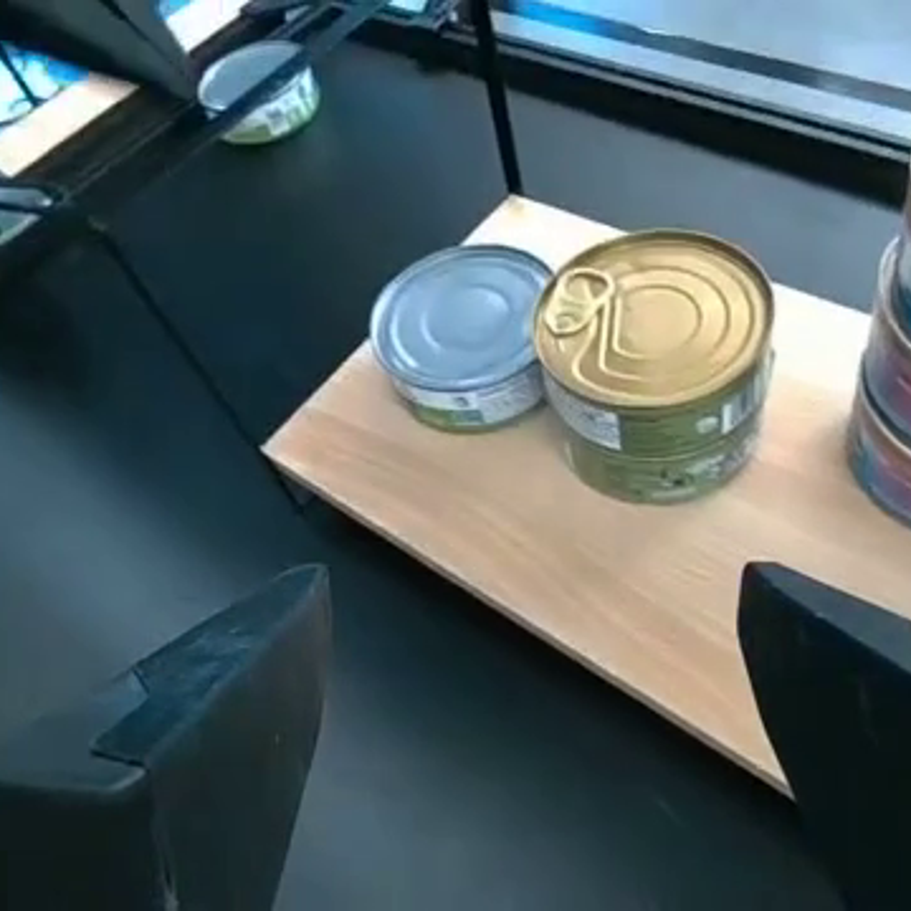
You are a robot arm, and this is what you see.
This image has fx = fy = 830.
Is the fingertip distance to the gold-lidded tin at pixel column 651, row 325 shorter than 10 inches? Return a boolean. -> true
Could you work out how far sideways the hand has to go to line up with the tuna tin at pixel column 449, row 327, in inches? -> 0.8 inches to the left.
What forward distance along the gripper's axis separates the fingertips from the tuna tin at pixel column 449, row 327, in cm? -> 25.7 centimetres forward.
